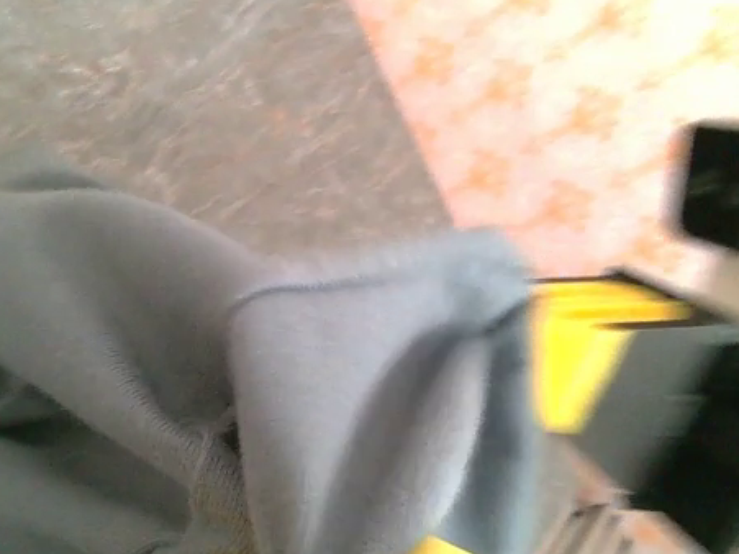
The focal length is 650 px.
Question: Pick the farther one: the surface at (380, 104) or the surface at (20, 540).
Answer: the surface at (380, 104)

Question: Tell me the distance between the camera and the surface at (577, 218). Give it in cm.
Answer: 69.1 cm

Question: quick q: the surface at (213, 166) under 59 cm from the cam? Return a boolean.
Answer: true

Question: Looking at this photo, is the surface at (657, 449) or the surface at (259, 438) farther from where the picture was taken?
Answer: the surface at (657, 449)

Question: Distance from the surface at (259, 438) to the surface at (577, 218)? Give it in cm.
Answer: 65.7 cm

